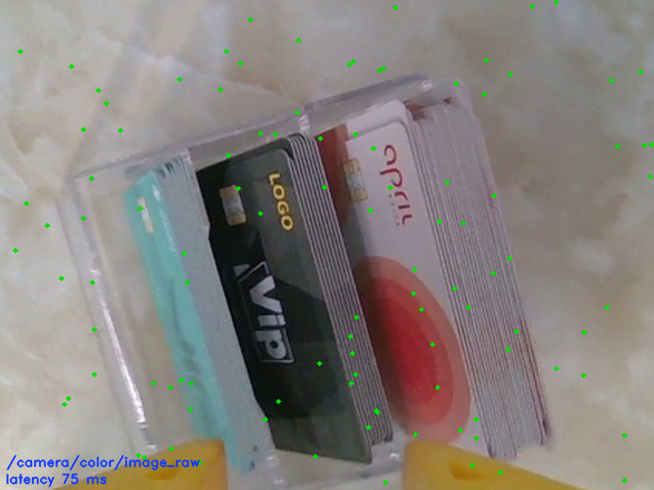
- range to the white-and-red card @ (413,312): 0.15 m
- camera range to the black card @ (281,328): 0.17 m
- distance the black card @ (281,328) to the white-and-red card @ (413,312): 0.04 m
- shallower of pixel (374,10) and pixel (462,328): pixel (462,328)
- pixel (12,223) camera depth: 0.21 m
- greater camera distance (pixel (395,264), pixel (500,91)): pixel (500,91)
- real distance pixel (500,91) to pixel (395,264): 0.10 m
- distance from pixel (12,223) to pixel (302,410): 0.12 m
